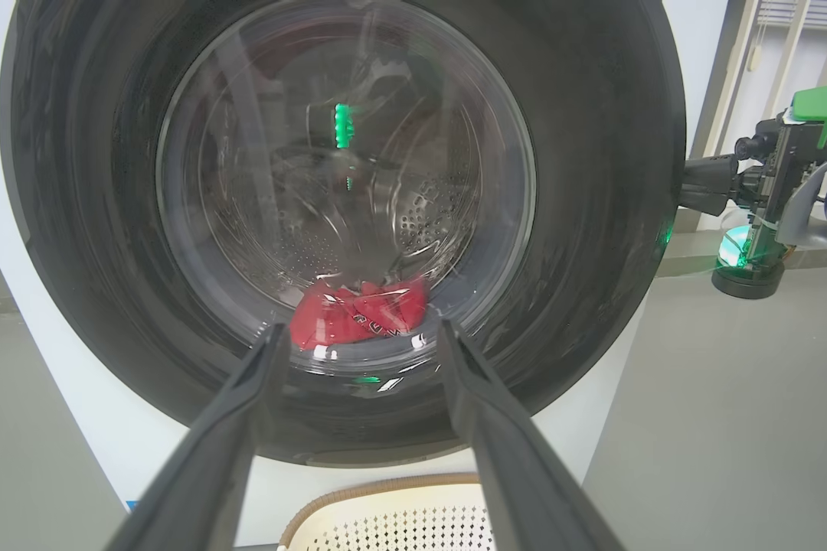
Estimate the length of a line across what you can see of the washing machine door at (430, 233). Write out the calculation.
Physical size ~ 46.8 cm
Endpoints: (19, 233), (660, 233)
Apparent size = 660 - 19 = 641 px
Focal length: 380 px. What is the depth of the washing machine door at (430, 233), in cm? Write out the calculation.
Depth = focal length * physical size / apparent size = 380 * 46.8 / 641 = 27.7 cm
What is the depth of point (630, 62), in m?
0.234
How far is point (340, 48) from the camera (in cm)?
27.9
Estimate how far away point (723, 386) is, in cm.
79.2
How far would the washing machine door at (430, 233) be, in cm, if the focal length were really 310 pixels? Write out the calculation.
Depth = focal length * physical size / apparent size = 310 * 46.8 / 641 = 22.6 cm
